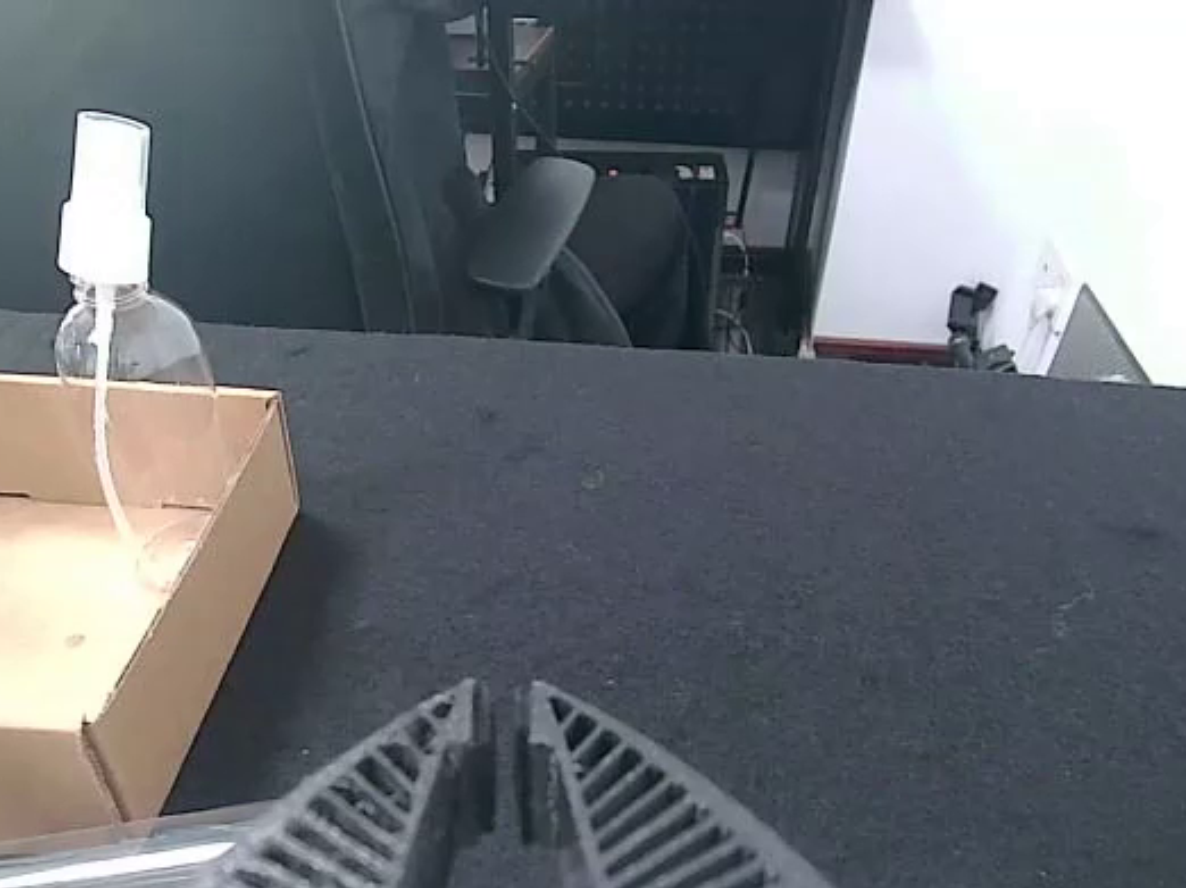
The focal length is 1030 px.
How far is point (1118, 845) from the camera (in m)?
0.262
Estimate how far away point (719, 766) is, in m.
0.281
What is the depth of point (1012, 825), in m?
0.267
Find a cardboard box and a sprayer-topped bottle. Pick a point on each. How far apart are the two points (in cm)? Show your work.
Cardboard box: at (32, 687), depth ≈ 30.1 cm
Sprayer-topped bottle: at (130, 346), depth ≈ 29.7 cm
Gap across the image ≈ 10.3 cm
Depth gap = 30.1 − 29.7 = 0.4 cm
Distance = √(gap across the image² + depth gap²) = √(10.3² + 0.4²) = 10.3 cm
